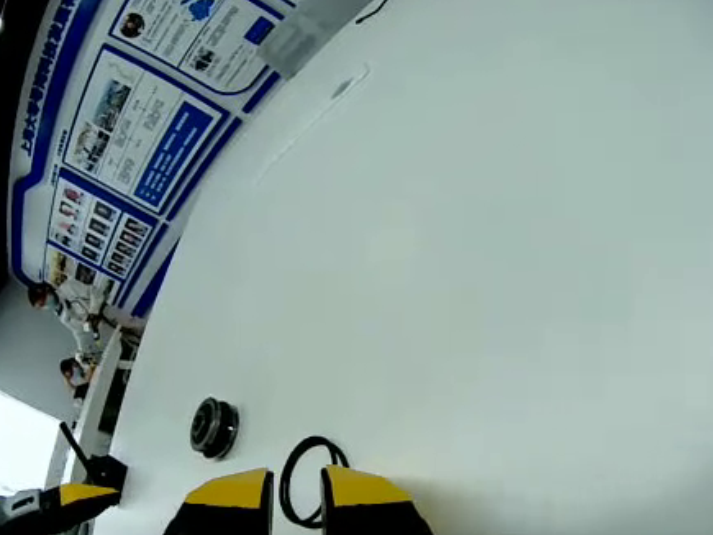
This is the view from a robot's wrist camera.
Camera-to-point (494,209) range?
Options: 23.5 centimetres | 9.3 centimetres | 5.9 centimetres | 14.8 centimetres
14.8 centimetres
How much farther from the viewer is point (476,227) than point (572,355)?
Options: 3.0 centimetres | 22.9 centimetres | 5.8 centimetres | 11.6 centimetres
5.8 centimetres
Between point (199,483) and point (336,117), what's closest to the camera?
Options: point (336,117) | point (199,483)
point (199,483)
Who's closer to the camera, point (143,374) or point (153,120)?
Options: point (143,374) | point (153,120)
point (143,374)
